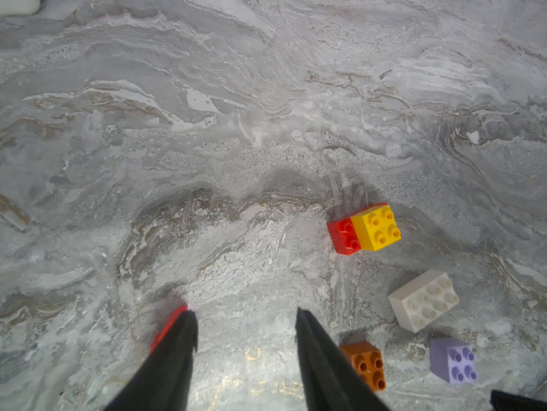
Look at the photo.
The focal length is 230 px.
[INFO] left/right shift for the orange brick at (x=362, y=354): Right 11 cm.
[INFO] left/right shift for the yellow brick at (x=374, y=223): Right 12 cm.
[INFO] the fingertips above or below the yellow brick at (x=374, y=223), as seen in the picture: Below.
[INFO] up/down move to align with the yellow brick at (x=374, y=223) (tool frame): Down 3 cm.
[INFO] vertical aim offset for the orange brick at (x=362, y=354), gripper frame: Down 13 cm.
